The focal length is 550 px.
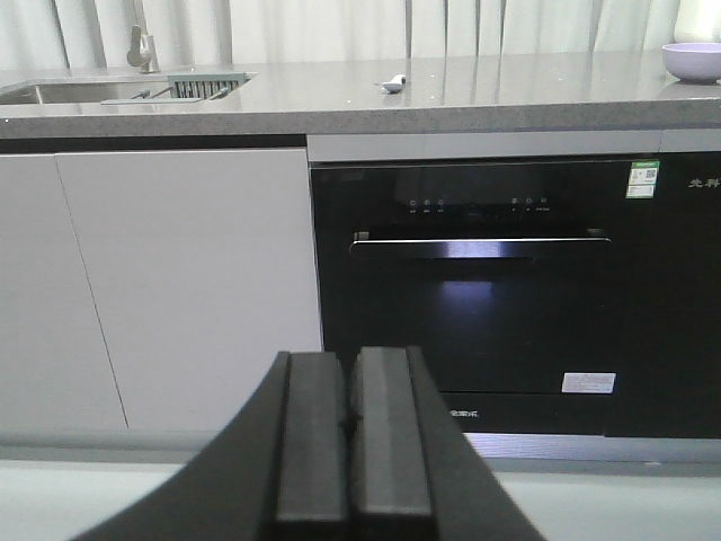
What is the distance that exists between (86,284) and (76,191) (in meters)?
0.202

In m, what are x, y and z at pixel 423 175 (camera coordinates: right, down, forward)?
(0.133, -0.128, 0.970)

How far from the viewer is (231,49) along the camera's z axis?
1.563 m

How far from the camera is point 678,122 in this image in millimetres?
900

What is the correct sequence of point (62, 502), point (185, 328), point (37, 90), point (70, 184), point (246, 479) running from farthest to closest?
point (37, 90) > point (62, 502) > point (185, 328) > point (70, 184) > point (246, 479)

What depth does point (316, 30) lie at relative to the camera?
1.501 meters

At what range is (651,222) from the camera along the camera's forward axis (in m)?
0.979

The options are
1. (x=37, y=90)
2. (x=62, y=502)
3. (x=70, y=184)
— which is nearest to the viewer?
(x=70, y=184)

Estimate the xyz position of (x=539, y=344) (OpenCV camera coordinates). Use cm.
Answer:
(37.9, 18.9, 110.1)

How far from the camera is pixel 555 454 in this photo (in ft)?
4.025

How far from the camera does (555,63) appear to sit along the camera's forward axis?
1.293 m

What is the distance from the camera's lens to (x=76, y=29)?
1.575m

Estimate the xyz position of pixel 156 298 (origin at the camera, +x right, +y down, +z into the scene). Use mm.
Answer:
(-385, 101, 1129)

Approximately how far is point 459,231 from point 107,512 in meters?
0.974

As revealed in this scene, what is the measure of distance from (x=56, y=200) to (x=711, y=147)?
115.6cm

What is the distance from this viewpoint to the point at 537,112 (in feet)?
2.991

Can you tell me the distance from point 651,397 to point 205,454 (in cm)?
126.7

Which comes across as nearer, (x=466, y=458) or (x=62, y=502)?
(x=466, y=458)

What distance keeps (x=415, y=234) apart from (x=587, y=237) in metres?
0.296

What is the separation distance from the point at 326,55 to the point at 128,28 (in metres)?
0.553

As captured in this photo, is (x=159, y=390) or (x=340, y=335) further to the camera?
(x=159, y=390)

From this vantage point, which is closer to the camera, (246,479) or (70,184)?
(246,479)

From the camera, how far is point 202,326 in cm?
114.6
